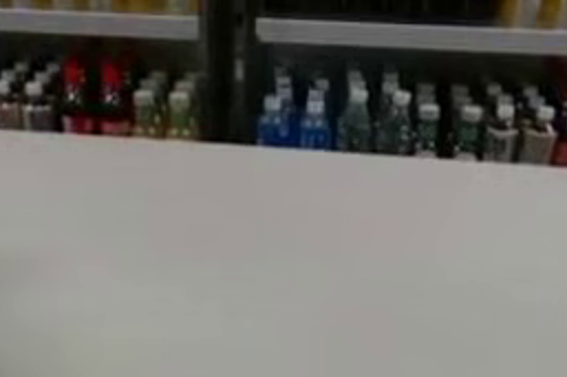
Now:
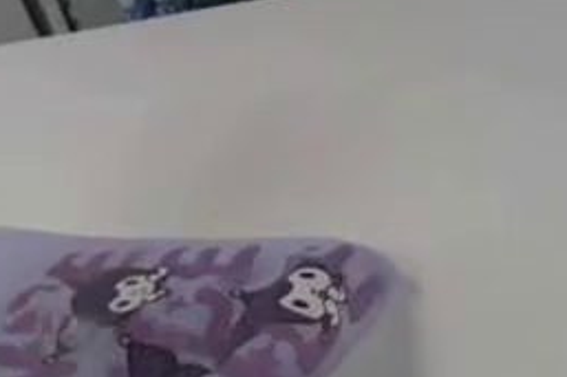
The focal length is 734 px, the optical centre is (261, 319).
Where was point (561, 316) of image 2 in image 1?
out of view
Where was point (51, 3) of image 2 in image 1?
out of view
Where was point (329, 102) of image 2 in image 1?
out of view
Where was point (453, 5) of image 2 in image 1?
out of view
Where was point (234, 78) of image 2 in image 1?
out of view
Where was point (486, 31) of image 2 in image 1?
out of view
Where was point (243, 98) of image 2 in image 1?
out of view
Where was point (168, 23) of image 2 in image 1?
out of view
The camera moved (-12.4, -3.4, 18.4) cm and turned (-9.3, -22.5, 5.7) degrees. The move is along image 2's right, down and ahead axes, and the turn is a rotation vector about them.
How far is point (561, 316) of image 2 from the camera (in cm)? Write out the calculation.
In image 1: out of view, so can't triangulate
Depth ≈ 24.8 cm
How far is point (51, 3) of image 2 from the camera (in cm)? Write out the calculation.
In image 1: out of view, so can't triangulate
Depth ≈ 232.2 cm
